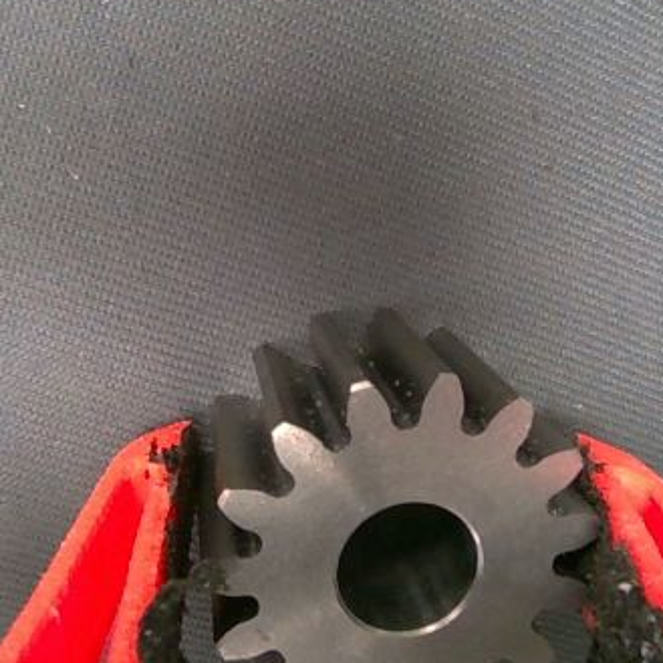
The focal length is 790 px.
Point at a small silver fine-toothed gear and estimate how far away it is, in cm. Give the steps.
Position in the image: (418, 593)
Edges: (206, 519), (595, 530)
Size in pixels = sqrt((595 - 206)**2 + (530 - 519)**2) = 389 px
Actual size ~ 4.0 cm
Distance from the camera = focal length * actual size / size in pixels = 790 * 4.0 / 389 = 8.1 cm
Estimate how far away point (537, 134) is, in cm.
10.2
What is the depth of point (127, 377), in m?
0.100
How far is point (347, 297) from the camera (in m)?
0.102
